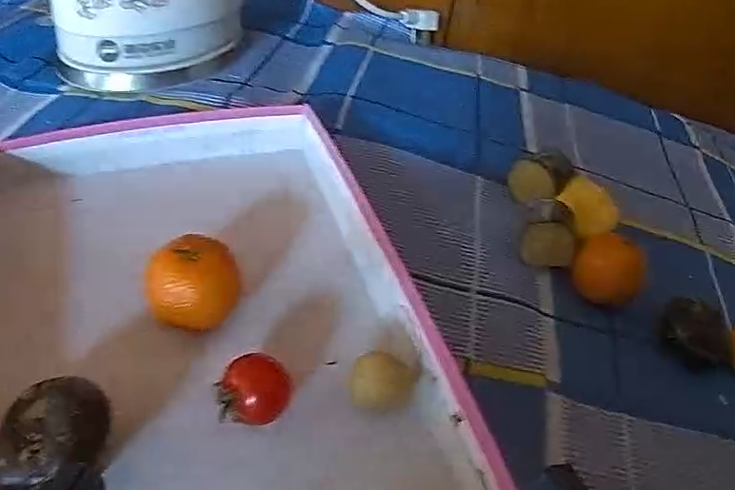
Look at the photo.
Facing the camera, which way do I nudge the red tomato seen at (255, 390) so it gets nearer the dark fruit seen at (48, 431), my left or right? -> right
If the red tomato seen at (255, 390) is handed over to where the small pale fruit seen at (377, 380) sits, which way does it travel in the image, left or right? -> right
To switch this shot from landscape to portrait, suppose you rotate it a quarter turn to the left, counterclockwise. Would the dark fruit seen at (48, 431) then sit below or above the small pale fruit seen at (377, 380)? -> below
